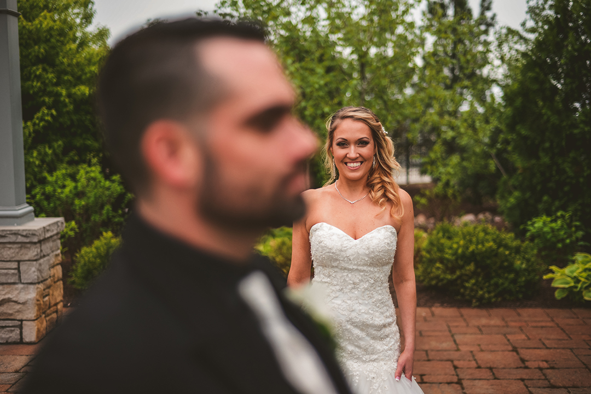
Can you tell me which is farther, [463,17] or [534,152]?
[463,17]

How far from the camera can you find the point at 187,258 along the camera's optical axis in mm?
588

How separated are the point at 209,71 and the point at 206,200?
17cm

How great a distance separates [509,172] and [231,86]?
37.0 ft

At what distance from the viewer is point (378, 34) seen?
7309 millimetres

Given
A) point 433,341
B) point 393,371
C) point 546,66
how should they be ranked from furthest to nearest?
point 546,66 → point 433,341 → point 393,371

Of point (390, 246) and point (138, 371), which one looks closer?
point (138, 371)

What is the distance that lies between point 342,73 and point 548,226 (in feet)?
13.1

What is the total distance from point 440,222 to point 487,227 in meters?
3.32

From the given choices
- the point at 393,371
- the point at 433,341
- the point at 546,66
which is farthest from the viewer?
the point at 546,66

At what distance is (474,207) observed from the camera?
507 inches

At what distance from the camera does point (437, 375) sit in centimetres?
389

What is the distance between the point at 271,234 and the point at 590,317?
3.99 meters

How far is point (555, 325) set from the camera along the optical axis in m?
4.89

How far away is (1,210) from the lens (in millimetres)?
4309

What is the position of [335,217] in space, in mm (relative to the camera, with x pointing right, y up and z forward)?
(231, -118, 2611)

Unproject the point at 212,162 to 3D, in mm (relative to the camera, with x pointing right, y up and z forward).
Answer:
(-106, 44, 576)

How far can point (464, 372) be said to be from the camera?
12.9 ft

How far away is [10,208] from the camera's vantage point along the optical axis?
433cm

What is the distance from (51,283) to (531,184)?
6.81m

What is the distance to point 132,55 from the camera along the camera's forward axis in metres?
0.60

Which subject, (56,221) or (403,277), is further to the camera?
(56,221)

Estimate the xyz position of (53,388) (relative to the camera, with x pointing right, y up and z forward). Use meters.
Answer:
(-0.27, -0.21, 0.50)
